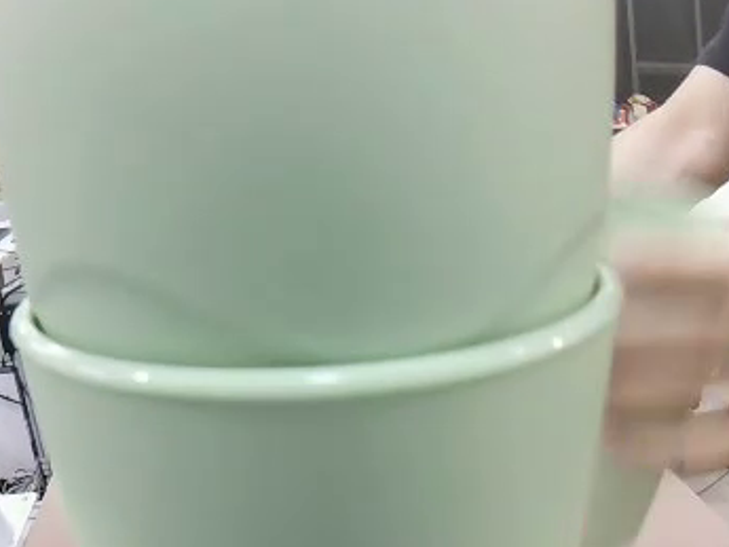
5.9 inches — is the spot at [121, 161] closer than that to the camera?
yes
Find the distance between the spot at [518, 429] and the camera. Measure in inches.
2.9 inches
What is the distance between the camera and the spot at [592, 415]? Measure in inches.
3.3 inches
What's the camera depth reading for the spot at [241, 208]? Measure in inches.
2.5 inches
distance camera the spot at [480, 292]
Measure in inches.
2.8 inches
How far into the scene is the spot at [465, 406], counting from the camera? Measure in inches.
2.7 inches
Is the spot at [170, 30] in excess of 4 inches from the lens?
no
